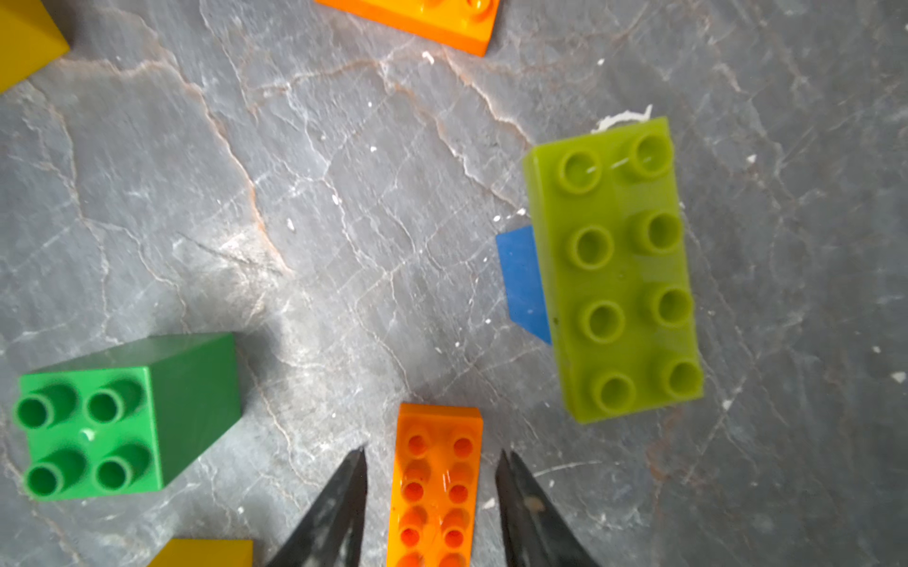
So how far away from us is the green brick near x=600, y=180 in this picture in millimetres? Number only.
71
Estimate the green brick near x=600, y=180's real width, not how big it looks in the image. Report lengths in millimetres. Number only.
33
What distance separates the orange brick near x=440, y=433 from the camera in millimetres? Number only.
113
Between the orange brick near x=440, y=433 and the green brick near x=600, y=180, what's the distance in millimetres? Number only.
90
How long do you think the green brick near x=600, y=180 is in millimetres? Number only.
60
